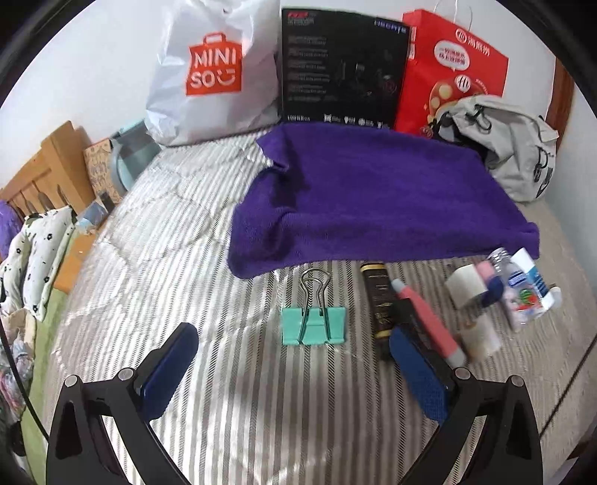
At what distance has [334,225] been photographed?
167 millimetres

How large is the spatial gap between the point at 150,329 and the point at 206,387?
6.8 cm

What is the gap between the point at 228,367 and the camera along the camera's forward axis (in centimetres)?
13.6

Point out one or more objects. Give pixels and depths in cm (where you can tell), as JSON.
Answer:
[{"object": "white roll", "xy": [466, 287], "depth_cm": 14.4}, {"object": "dark tube", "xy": [381, 302], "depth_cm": 15.5}, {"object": "teal binder clip", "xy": [313, 325], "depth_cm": 14.4}, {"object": "purple towel", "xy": [373, 202], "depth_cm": 22.8}, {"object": "clear bottle", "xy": [519, 291]}, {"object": "striped bed cover", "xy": [157, 261], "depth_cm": 19.0}]

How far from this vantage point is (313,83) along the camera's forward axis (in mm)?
300

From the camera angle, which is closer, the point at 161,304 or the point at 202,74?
the point at 161,304

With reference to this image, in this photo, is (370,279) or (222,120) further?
(222,120)

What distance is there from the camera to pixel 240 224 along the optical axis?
15.3 cm

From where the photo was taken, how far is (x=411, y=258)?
184 mm

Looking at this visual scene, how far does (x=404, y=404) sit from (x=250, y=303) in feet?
0.435

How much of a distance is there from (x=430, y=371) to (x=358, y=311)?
9.5cm

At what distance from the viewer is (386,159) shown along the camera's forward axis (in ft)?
0.947

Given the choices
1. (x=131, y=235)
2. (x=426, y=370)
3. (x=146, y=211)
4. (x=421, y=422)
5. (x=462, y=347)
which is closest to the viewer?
(x=426, y=370)

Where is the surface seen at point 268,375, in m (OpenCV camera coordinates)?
(-0.017, 0.075, 0.134)

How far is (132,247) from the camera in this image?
0.202m

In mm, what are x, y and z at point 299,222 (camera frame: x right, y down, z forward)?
(3, -27, 165)

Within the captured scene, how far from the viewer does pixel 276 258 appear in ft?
0.586
